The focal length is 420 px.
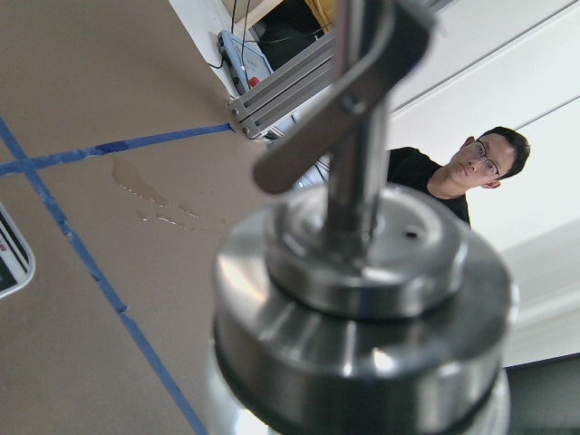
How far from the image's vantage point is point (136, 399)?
293mm

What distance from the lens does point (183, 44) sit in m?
0.626

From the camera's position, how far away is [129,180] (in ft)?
1.278

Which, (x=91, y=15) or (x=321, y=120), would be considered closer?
(x=321, y=120)

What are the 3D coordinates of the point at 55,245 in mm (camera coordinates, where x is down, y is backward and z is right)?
(21, -296, -167)

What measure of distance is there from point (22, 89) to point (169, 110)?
18.7cm

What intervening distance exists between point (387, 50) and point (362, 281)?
0.055 meters

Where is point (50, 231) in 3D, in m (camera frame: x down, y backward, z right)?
(0.011, -0.298, -0.171)

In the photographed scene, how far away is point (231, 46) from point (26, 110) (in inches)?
30.48

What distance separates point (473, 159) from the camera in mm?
1377

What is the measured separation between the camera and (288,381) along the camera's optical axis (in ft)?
0.337

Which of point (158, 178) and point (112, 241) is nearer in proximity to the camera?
point (112, 241)

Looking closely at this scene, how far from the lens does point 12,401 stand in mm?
230

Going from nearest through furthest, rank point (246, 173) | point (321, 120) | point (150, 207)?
point (321, 120) → point (150, 207) → point (246, 173)

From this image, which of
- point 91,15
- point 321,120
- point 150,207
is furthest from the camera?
point 91,15

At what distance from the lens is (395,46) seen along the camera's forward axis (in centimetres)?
9.5

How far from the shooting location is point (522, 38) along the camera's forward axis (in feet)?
6.959

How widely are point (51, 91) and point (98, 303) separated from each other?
0.193 meters

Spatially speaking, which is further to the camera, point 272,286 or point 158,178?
point 158,178

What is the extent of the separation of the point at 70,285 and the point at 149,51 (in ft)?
1.165

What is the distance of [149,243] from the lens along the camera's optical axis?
374 mm

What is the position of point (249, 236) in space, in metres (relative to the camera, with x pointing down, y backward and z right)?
(0.006, -0.133, -0.013)

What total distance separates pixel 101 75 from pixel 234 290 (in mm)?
397
